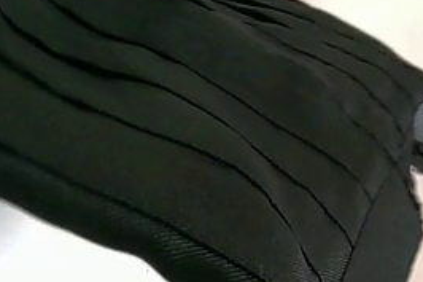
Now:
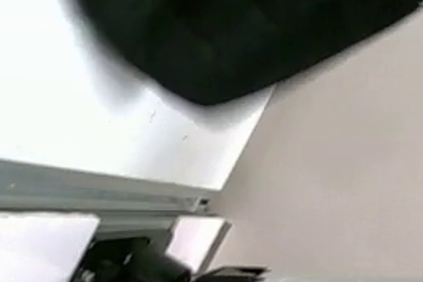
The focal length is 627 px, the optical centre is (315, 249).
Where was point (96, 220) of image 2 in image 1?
out of view
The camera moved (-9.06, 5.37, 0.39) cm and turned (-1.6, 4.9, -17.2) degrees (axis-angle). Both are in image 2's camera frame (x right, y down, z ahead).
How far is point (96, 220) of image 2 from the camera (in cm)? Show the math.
Match in image 1: out of view, so can't triangulate
Depth by eye ≈ 51.2 cm
